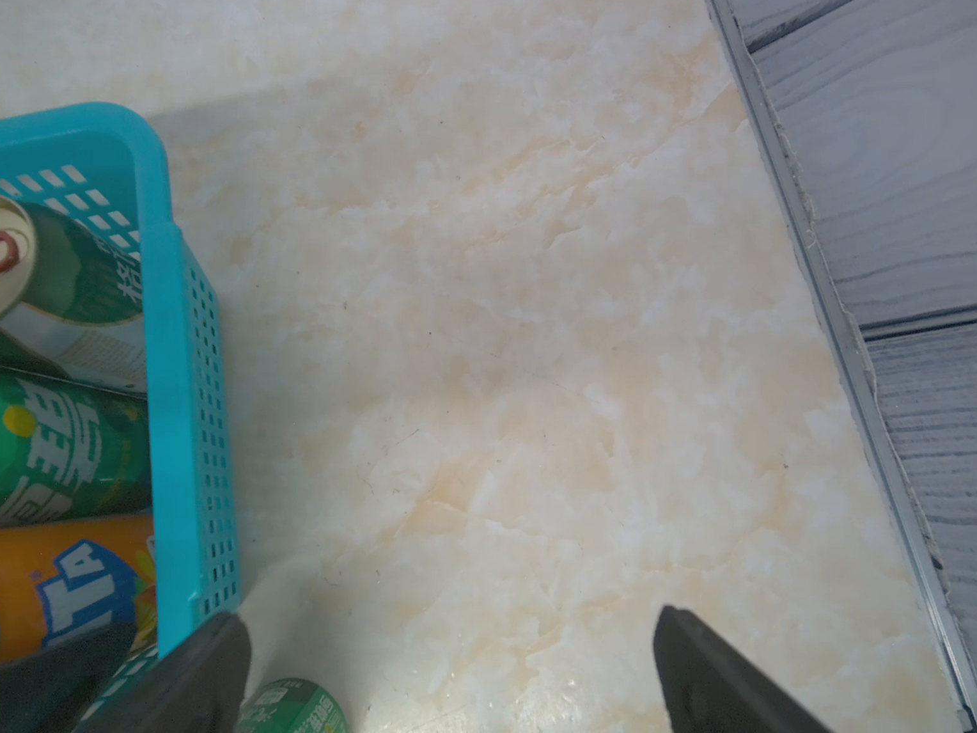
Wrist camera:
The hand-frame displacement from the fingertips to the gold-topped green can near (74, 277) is fifteen centimetres left, four centimetres up and eleven centimetres forward.
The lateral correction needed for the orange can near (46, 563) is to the left.
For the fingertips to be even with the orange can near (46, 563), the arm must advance five centimetres.
